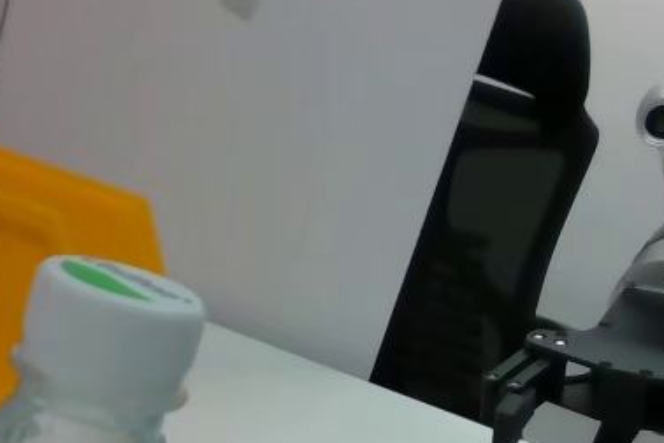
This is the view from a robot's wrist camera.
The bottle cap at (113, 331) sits 18 centimetres from the camera.
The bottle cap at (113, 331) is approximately 3 centimetres in width.
